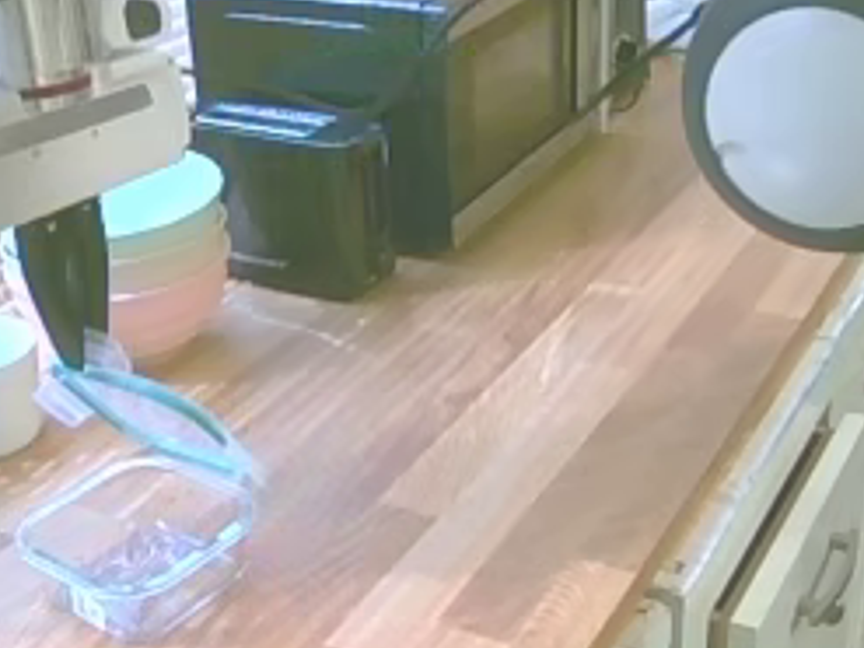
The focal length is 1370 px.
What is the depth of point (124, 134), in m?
0.80
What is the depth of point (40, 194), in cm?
75.4
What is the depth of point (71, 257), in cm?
78.9
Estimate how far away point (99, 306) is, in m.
0.81
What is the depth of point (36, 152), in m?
0.75
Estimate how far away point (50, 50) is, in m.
0.72
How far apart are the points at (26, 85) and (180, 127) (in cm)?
12.1
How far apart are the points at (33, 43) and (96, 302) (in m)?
0.17
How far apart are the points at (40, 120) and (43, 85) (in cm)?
2.3
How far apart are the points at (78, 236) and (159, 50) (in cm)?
11.7
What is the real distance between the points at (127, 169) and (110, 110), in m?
0.04
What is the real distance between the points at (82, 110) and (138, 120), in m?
0.04
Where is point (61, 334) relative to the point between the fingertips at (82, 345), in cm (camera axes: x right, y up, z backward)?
-1.0, 0.6, 0.9
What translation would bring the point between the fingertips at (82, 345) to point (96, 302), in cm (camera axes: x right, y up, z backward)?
1.1, 2.5, 1.1
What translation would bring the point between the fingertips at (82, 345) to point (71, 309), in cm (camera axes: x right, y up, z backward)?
-0.1, 2.0, 2.6
